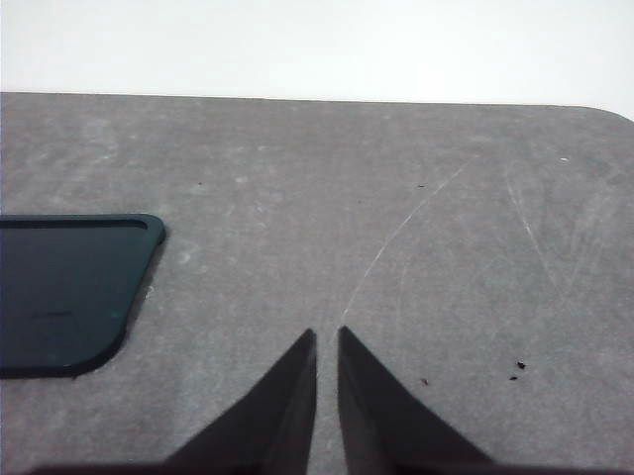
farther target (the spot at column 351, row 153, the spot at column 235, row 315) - the spot at column 351, row 153
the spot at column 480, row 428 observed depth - 23 cm
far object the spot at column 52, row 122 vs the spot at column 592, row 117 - the spot at column 592, row 117
